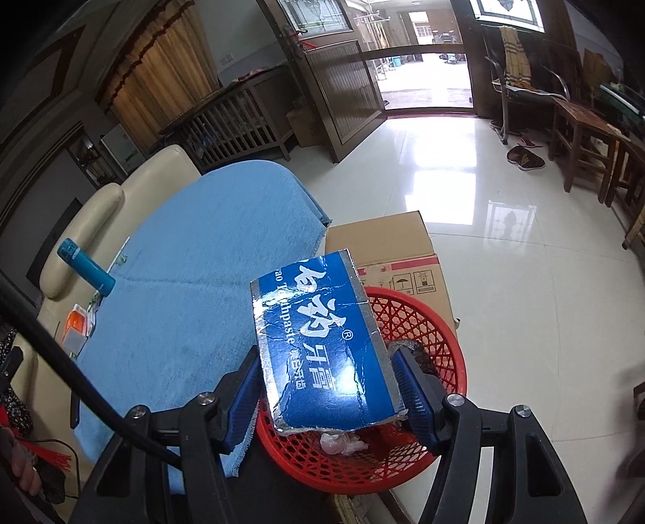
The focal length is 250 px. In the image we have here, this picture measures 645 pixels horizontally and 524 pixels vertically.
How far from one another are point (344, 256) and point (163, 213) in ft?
2.675

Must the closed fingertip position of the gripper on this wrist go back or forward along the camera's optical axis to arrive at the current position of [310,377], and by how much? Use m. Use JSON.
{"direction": "back", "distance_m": 0.042}

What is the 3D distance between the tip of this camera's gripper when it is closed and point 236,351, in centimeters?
16.9

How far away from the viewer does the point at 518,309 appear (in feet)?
2.298

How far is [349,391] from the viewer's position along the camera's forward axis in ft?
0.272

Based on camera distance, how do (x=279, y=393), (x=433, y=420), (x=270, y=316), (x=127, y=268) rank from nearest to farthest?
(x=433, y=420) → (x=279, y=393) → (x=270, y=316) → (x=127, y=268)

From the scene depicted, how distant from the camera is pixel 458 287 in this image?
33.34 inches

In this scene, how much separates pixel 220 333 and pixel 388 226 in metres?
0.411

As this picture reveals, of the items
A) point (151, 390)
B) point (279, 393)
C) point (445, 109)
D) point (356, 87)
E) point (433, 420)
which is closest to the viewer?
point (433, 420)

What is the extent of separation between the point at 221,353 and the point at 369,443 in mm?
217

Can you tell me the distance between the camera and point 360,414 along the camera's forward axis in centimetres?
7.8

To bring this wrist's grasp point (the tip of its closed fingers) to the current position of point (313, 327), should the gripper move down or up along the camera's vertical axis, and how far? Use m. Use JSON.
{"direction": "up", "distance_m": 0.019}

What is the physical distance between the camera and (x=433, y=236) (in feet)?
3.356

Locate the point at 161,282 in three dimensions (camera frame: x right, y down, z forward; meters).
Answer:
(-0.324, -0.003, 0.410)

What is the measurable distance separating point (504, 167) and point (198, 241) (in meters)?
1.639

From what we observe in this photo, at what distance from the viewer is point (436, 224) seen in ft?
3.469

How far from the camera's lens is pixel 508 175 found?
106.8cm

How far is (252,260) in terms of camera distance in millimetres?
337

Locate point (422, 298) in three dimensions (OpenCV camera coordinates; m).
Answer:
(0.171, 0.025, 0.420)

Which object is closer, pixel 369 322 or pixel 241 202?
pixel 369 322

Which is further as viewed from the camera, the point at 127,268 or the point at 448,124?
the point at 448,124

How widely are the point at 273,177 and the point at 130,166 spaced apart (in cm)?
465.9

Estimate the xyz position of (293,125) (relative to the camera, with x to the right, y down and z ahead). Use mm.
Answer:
(-301, -1432, 1898)

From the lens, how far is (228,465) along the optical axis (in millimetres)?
201

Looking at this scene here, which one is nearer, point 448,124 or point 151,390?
point 151,390

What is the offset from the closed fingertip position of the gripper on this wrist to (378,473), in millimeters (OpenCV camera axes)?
(53, 160, 70)

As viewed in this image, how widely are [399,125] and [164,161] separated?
6.201 feet
